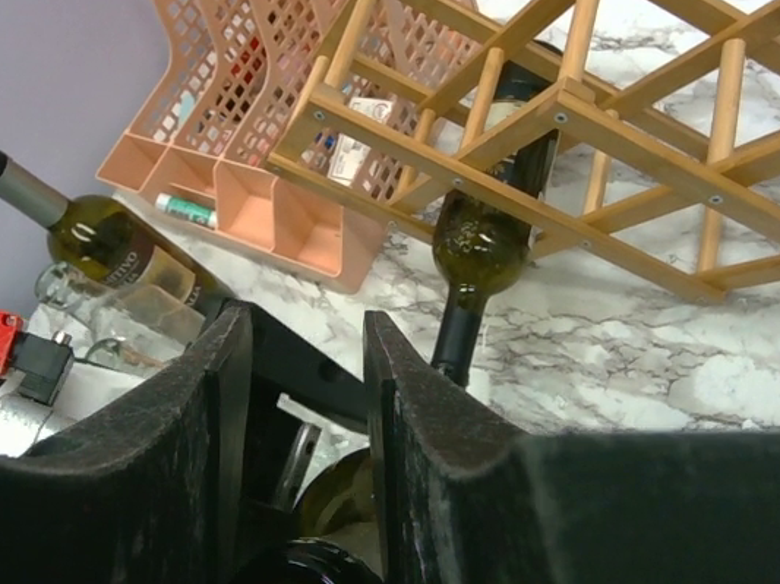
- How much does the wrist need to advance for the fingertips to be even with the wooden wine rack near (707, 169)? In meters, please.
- The wooden wine rack near (707, 169) lies ahead of the gripper tips, along the gripper axis, by 0.169 m.
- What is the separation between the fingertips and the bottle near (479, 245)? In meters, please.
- Measured from the fingertips, the bottle near (479, 245) is 0.332 m away.
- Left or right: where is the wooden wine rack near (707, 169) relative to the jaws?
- In this image, the wooden wine rack near (707, 169) sits on the gripper's right.
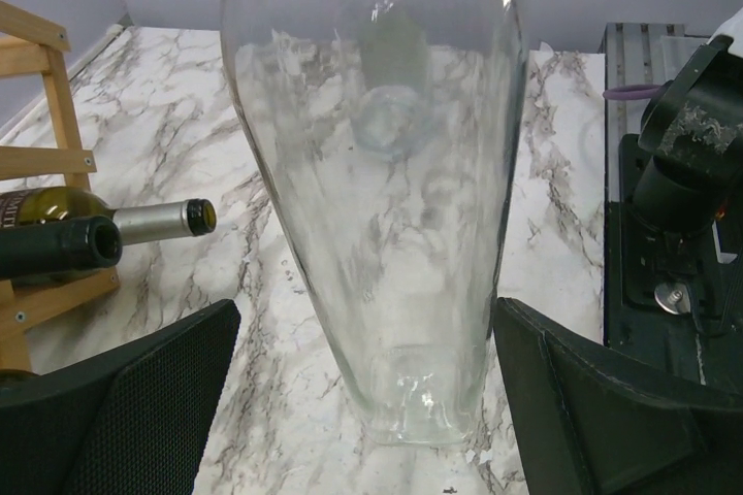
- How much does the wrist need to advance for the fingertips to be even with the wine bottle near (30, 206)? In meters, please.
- The wine bottle near (30, 206) lies ahead of the gripper tips, along the gripper axis, by 0.153 m.
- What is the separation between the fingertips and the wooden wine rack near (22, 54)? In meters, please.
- Measured from the fingertips, the wooden wine rack is 0.393 m away.
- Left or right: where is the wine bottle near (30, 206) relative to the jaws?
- In this image, the wine bottle near (30, 206) sits on the gripper's left.
